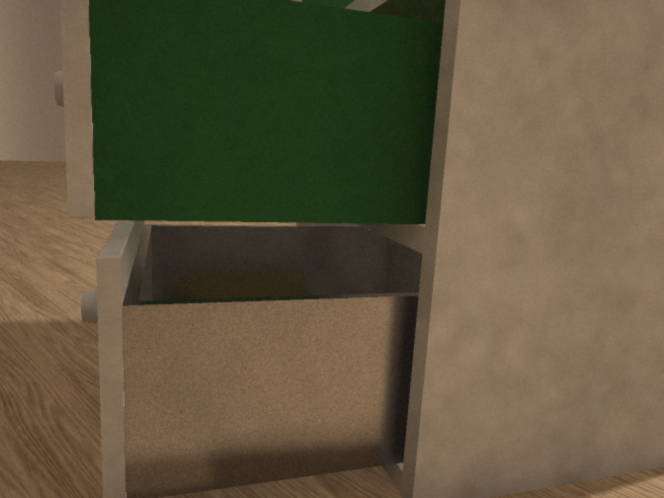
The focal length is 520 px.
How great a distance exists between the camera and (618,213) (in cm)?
33.6

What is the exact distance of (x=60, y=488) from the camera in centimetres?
33.7

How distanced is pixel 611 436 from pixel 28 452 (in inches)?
16.56

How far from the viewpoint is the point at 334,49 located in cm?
28.8

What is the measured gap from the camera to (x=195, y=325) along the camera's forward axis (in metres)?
0.29

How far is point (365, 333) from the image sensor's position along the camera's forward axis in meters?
0.33

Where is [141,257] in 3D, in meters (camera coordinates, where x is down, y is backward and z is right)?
(0.006, -0.398, -0.146)

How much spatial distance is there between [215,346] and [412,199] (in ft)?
0.48

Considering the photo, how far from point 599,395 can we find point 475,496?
0.368ft

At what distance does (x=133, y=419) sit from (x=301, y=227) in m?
0.34

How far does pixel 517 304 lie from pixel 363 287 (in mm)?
320

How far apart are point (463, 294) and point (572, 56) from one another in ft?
0.50

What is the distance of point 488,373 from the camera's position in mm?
330

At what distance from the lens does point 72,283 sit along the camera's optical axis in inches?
31.72

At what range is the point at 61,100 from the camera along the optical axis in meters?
0.37

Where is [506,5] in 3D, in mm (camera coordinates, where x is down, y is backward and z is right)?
(-134, -284, 96)

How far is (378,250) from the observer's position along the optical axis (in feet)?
2.08

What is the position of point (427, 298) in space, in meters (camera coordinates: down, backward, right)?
(0.030, -0.312, 0.058)
